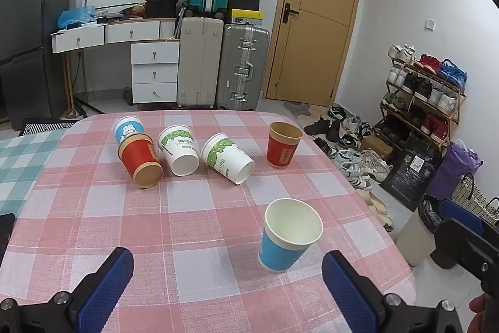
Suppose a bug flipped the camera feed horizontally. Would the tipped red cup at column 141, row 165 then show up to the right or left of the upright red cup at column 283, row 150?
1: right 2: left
1
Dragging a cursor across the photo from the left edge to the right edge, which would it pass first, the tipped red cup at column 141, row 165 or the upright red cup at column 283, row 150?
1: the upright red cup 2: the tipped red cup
2
